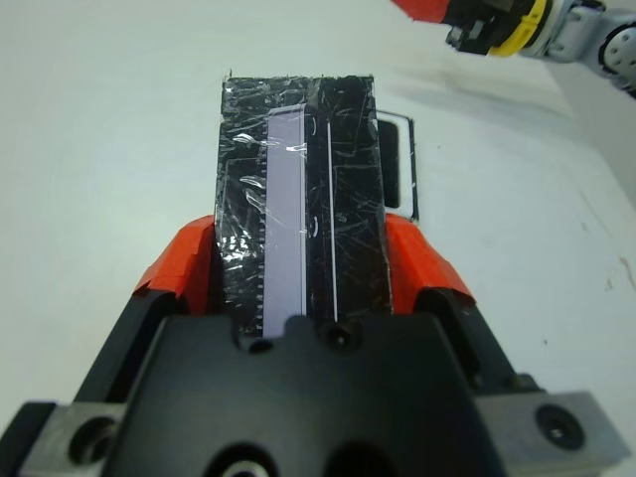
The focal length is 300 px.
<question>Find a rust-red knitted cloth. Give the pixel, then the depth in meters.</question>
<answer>I don't see the rust-red knitted cloth anywhere in the frame.</answer>
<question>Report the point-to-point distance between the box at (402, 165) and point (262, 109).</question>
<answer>My estimate is 0.099 meters.</answer>
